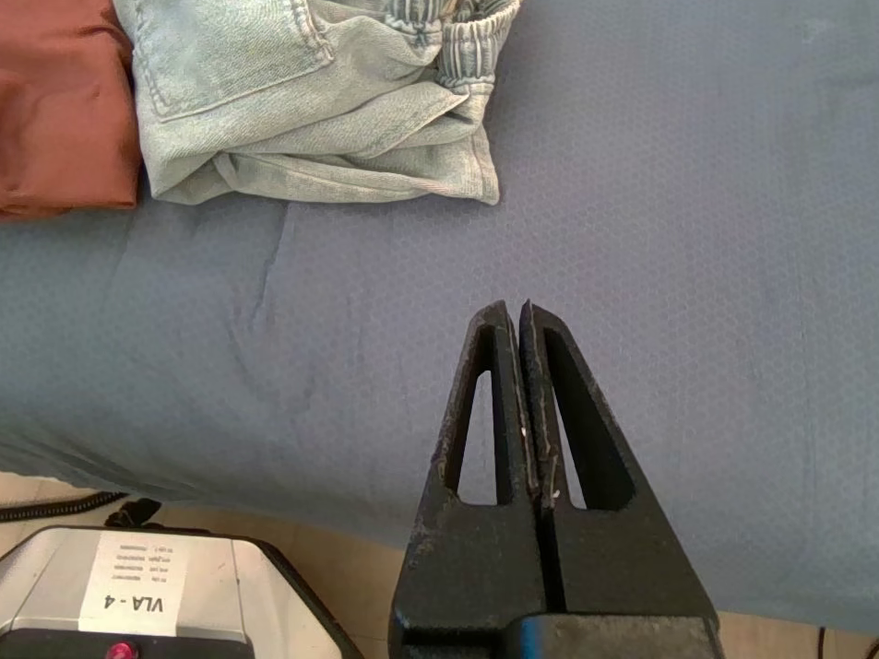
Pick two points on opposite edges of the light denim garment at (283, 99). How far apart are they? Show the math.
Real size ≈ 27.4 cm
Edge pixels: (136, 99), (488, 99)
Apparent size = 488 − 136 = 352 px
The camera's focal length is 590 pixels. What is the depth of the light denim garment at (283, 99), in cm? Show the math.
Depth = focal length × real size ÷ apparent size = 590 × 27.4 ÷ 352 = 45.9 cm
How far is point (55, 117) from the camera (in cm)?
45.8
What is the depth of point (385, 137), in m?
0.466
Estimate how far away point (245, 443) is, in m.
0.480
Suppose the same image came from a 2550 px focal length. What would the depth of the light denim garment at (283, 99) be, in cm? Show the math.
Depth = focal length × real size ÷ apparent size = 2550 × 27.4 ÷ 352 = 198.5 cm
